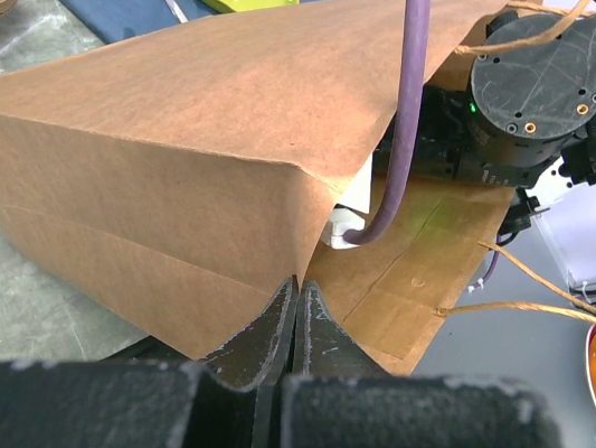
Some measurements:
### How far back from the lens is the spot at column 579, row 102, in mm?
Estimated at 176mm.

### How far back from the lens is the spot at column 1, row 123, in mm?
Estimated at 230mm.

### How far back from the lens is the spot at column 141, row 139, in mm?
Estimated at 162mm.

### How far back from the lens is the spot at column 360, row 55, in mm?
Estimated at 190mm.

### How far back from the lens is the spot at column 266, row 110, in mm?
Estimated at 159mm.

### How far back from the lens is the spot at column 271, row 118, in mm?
Estimated at 153mm.

